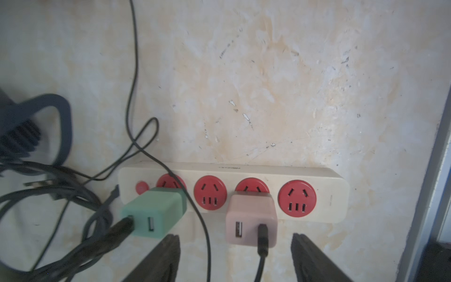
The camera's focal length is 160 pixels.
(1) how far from the power strip are the gripper tips right now
[inches] Leave out the unit.
Solution: 5.1
(2) how far from the pink adapter at x=251, y=209 are the gripper tips right now
[inches] Leave out the unit.
Solution: 1.3
(3) how far from the green adapter at x=157, y=209 are the gripper tips right now
[inches] Leave out the unit.
Solution: 2.6
